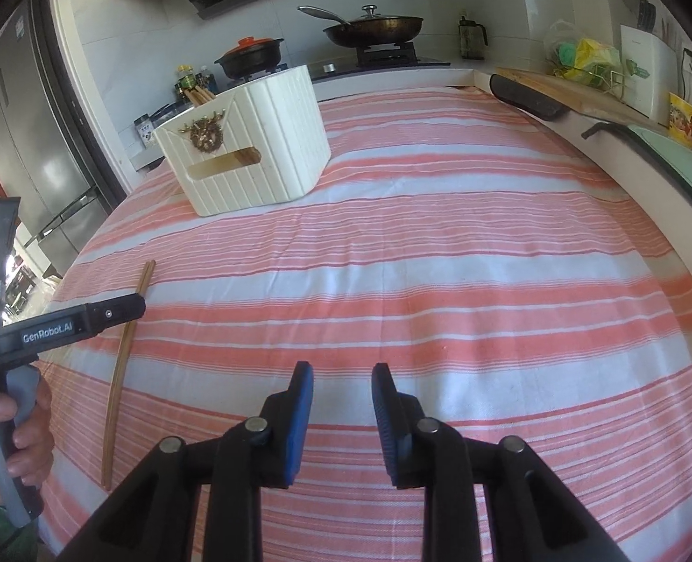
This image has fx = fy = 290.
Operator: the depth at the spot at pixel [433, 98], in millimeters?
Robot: approximately 477 millimeters
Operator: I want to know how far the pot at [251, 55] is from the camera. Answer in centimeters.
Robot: approximately 67.3 centimeters
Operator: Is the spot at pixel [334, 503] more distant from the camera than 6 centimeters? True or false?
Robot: true
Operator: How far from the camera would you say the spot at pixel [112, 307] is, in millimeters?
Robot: approximately 143 millimeters
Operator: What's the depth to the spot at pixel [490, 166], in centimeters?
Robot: approximately 25.4 centimeters
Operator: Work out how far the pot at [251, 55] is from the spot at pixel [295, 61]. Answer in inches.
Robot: approximately 14.0 inches
